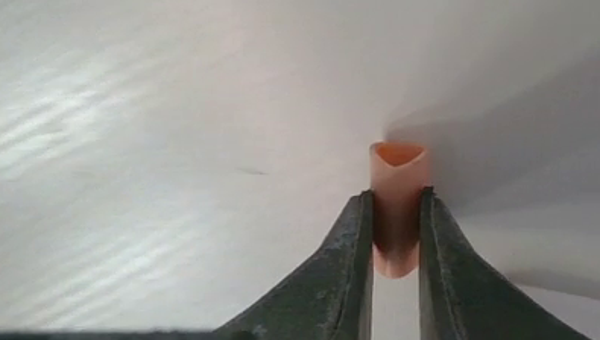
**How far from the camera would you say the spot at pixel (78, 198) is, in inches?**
Roughly 7.5 inches.

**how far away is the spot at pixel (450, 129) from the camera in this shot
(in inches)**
5.4 inches, roughly.

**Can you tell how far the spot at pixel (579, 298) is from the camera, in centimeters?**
14.6 centimeters, roughly.

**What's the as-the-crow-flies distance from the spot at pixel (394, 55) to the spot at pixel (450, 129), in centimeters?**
They're about 2.0 centimeters apart.

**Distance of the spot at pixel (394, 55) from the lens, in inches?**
Estimated at 5.3 inches.

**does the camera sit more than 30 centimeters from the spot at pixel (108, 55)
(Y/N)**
N

